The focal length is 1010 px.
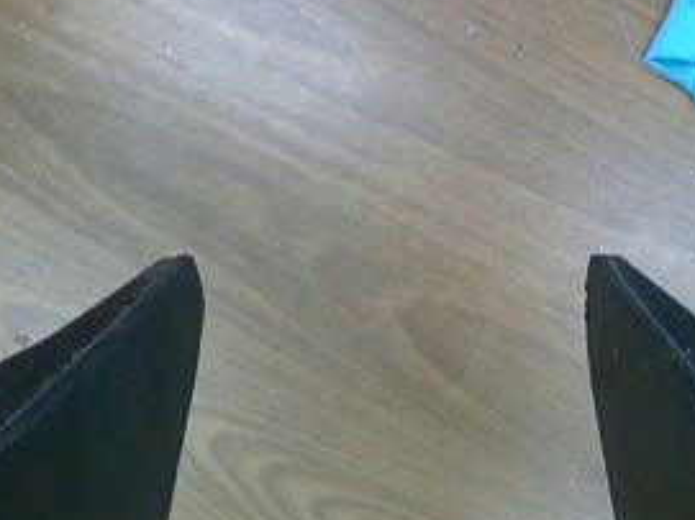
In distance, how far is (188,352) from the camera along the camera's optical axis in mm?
147

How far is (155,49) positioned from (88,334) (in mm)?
250

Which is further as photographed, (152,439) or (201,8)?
(201,8)

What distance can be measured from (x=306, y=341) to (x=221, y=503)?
2.37 inches

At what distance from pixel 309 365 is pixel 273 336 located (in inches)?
0.60

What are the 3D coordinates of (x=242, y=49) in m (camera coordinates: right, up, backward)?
(-0.036, 0.073, -0.345)

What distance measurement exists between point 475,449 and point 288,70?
0.141 meters

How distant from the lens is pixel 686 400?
0.091 metres

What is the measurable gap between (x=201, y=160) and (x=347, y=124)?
52 millimetres

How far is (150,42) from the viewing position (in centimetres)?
35.0

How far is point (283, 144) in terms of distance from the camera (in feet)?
1.128

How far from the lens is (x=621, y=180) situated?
32.7cm

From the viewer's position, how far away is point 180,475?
0.351 metres

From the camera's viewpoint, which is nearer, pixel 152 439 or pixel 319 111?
pixel 152 439

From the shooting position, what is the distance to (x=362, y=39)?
13.35 inches

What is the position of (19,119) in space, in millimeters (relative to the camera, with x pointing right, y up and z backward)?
(-114, 50, -358)

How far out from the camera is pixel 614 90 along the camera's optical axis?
326mm

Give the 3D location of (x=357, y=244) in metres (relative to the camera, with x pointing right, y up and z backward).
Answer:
(0.004, 0.006, -0.341)

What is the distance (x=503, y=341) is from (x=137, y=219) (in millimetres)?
131

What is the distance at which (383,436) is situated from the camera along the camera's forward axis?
0.340 m

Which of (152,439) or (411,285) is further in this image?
(411,285)
